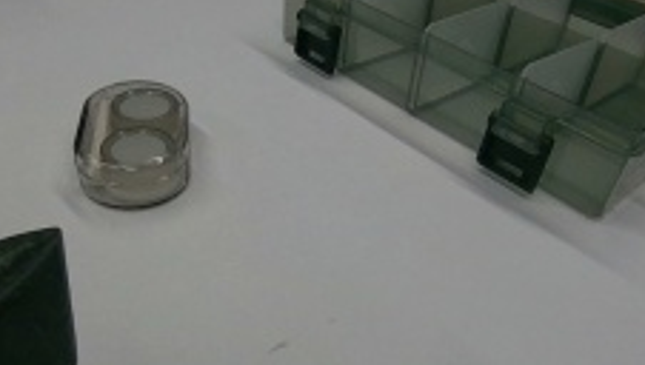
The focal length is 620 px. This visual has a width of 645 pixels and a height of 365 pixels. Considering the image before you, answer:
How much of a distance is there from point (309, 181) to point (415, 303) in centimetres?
7.1

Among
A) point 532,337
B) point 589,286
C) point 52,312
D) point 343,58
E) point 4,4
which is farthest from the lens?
point 4,4

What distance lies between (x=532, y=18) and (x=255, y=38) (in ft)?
0.474

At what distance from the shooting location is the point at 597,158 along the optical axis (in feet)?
0.738

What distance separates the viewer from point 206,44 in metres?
0.334

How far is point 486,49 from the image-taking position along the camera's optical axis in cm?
30.6

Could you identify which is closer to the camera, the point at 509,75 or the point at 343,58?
the point at 509,75

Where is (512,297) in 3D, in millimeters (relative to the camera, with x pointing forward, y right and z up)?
(203, 63, -38)

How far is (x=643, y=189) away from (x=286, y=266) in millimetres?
158

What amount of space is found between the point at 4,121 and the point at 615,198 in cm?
24.8

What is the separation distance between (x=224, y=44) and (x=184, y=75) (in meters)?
0.041

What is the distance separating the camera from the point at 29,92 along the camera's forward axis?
0.280 m

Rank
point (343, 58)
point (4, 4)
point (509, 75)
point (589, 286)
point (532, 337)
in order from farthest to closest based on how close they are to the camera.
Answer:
1. point (4, 4)
2. point (343, 58)
3. point (509, 75)
4. point (589, 286)
5. point (532, 337)

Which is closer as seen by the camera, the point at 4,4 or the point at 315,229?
the point at 315,229

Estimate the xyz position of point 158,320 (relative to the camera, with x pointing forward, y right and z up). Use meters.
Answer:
(0.183, -0.049, -0.041)

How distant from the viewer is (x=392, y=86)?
0.966 feet

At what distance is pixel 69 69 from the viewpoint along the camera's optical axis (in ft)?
0.986

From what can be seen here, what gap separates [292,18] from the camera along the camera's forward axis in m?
0.331

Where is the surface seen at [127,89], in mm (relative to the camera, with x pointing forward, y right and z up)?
(254, -79, 38)

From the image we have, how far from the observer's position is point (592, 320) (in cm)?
19.9

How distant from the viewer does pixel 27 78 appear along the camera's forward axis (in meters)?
0.290

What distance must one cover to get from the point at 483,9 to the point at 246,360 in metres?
0.197
